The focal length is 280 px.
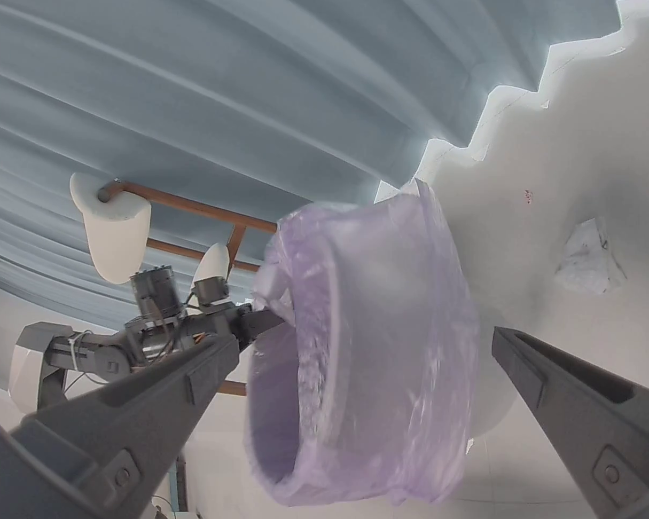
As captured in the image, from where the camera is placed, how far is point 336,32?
1.123 ft

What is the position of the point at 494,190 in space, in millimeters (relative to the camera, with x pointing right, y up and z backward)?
(372, 141, -518)

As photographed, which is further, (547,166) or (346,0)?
(547,166)

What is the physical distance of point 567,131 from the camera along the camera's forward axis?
0.38 meters

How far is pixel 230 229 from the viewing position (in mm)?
933

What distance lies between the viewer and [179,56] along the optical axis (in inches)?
15.42

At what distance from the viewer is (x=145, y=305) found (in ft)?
1.02

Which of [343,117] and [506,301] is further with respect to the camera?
[343,117]

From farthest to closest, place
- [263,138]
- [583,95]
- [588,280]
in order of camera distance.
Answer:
[263,138] → [583,95] → [588,280]

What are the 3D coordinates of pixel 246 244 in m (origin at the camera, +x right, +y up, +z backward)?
(-0.279, 0.048, -0.985)

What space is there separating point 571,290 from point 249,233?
3.031 feet

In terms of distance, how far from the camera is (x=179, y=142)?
572 mm

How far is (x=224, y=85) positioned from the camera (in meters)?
0.44

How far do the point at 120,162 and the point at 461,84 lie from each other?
2.913 feet

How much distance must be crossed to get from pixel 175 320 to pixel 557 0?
2.696 ft

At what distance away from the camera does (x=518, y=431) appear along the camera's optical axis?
1.269 feet

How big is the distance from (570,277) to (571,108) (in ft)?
1.18

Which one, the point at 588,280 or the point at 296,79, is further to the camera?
the point at 296,79

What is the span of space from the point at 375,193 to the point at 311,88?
1.346 feet

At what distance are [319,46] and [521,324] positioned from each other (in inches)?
24.63

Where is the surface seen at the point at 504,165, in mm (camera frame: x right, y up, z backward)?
(396, 197, -501)

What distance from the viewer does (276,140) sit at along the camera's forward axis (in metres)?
0.65

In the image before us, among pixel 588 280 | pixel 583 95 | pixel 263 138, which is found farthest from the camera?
pixel 263 138
